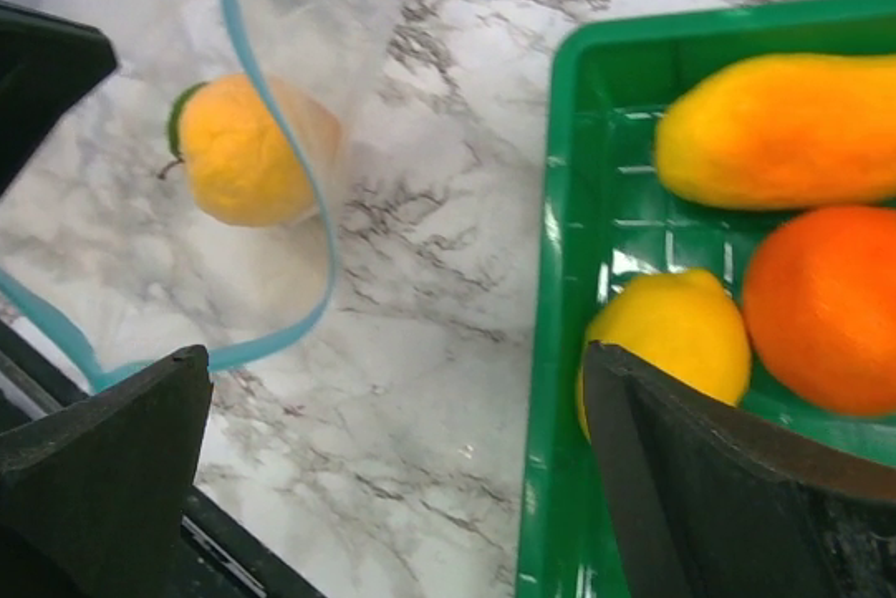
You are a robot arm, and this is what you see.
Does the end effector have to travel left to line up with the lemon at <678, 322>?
Nope.
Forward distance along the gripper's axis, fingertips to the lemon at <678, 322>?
Around 0.063 m.
